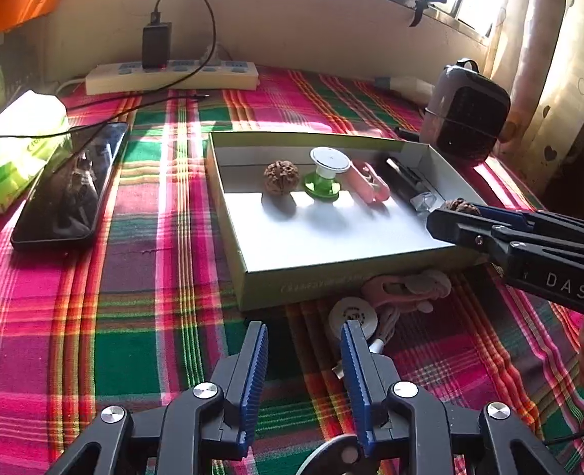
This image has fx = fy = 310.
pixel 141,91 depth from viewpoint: 36.4 cm
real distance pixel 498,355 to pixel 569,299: 12.2 cm
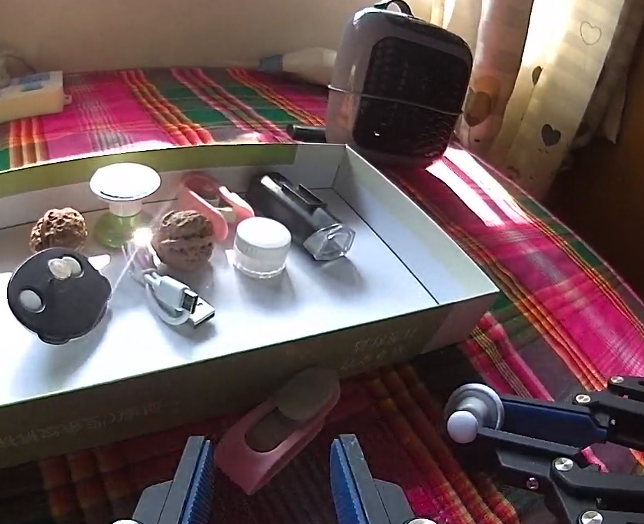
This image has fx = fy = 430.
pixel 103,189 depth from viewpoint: 18.2 cm
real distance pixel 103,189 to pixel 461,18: 54.4 cm
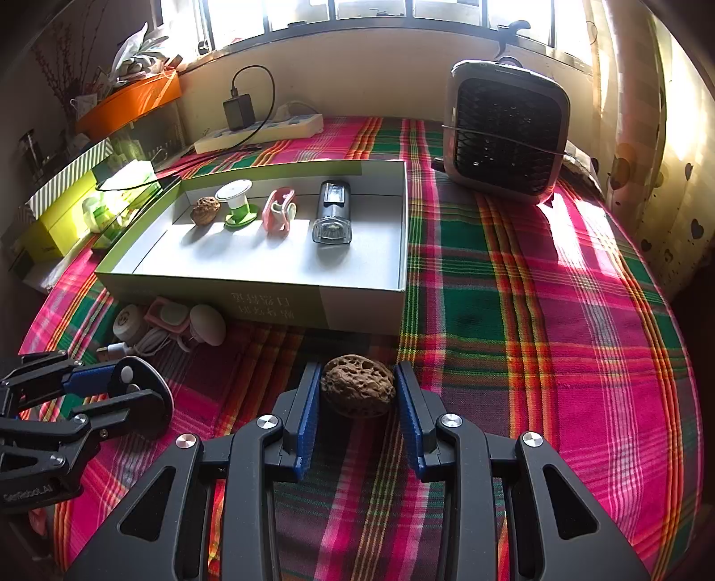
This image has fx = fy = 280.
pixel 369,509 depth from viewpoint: 9.0 cm
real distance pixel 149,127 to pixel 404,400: 67.4 cm
